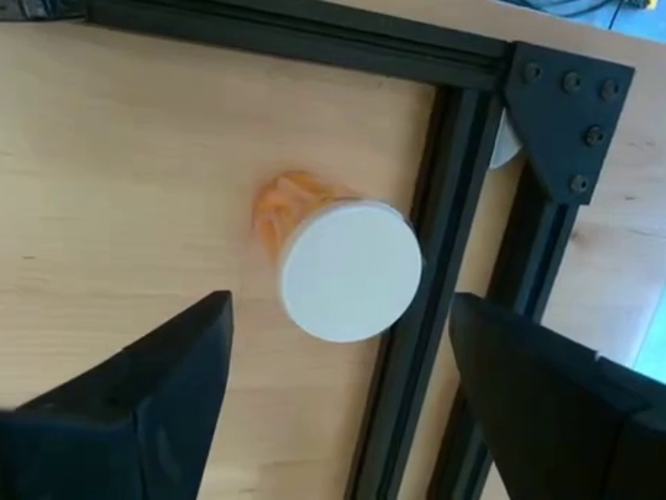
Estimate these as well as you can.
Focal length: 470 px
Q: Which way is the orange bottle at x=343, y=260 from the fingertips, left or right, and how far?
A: 0.3 centimeters right.
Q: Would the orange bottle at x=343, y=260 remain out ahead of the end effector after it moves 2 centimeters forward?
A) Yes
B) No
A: A
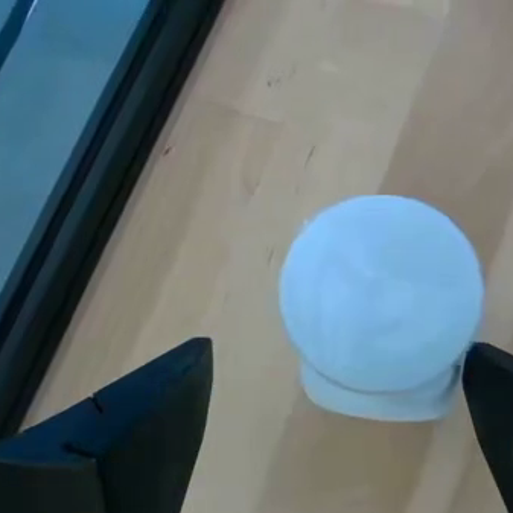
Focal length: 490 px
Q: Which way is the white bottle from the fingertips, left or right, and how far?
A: 0.7 centimeters right.
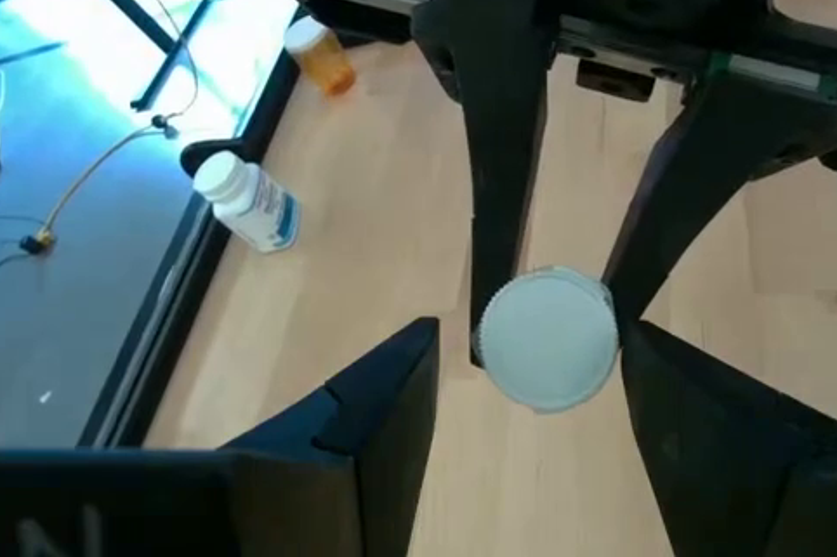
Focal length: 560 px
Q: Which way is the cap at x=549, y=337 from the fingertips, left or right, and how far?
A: 0.3 centimeters right.
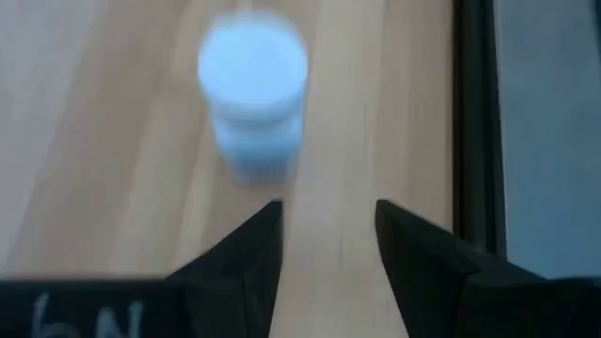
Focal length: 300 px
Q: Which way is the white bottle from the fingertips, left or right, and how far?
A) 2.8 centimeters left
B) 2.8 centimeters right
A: A
